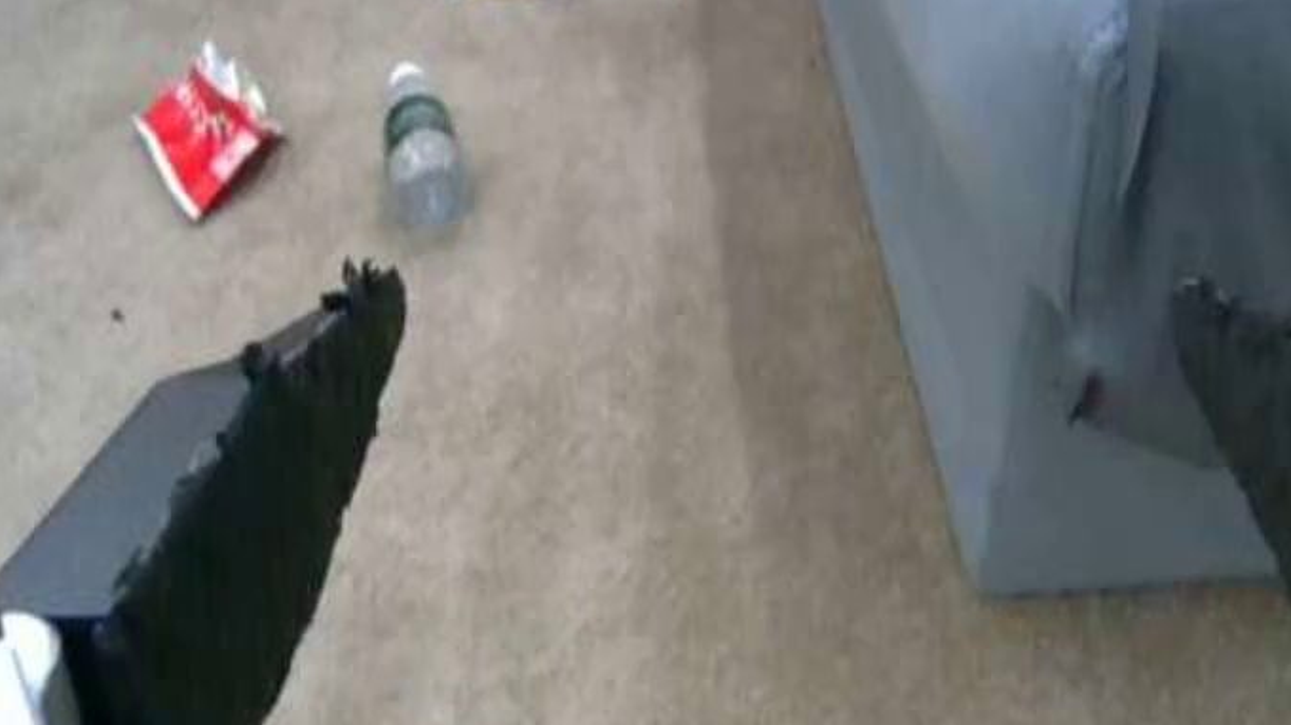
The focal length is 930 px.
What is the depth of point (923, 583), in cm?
52.7
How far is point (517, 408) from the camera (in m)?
0.617
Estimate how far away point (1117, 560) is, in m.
0.503
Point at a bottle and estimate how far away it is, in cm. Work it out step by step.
Pixel: (424, 160)
Edges: (385, 152), (457, 143)
Apparent size = √((457 − 385)² + (152 − 143)²) = 73 px
Real size ≈ 5.3 cm
Depth = focal length × real size / apparent size = 930 × 5.3 / 73 = 67.5 cm
